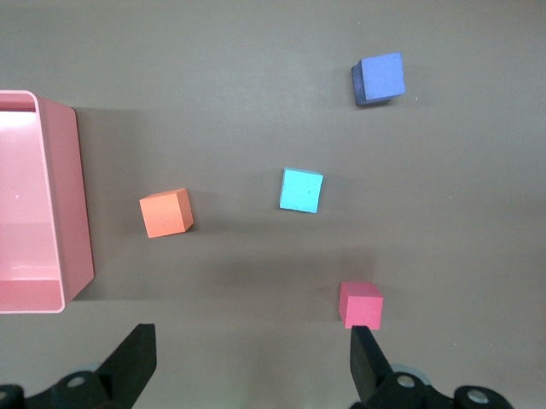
Question: Seen in the photo, is the small sky-blue foam cube at pixel column 300, row 192 positioned left or right of the pink bin at pixel column 46, row 262?
[A] left [B] right
Answer: B

Question: Is the small sky-blue foam cube at pixel column 300, row 192 found to the left or right of the block at pixel column 167, row 215 in this wrist-cam image?
[A] left [B] right
Answer: B

Question: As seen in the frame, should the pink bin at pixel column 46, row 262 be carried up or down to reach the small sky-blue foam cube at pixel column 300, row 192?
[A] up [B] down
Answer: A

